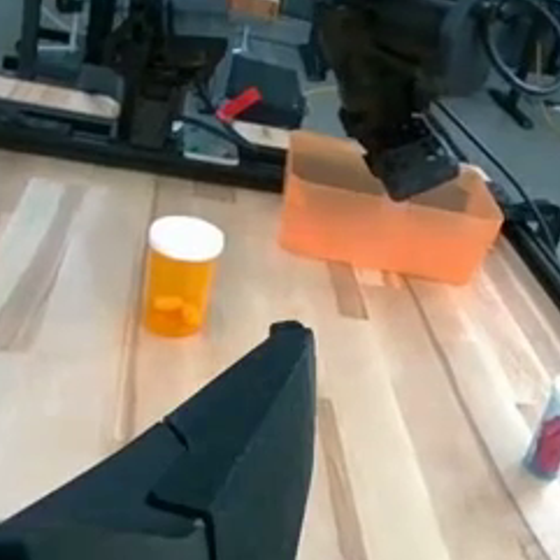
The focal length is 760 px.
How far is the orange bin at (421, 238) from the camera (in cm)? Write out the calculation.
True size ≈ 17.5 cm
Edges: (288, 189), (499, 233)
Size in the image = √((499 - 288)² + (233 - 189)²) = 216 px
Depth = focal length × true size / size in the image = 760 × 17.5 / 216 = 61.6 cm
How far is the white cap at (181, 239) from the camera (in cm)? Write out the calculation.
True size ≈ 4.5 cm
Edges: (149, 239), (224, 239)
Size in the image = 224 - 149 = 75 px
Depth = focal length × true size / size in the image = 760 × 4.5 / 75 = 45.6 cm
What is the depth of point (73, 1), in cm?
155.2
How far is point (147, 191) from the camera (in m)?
0.650
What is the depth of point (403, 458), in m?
0.432
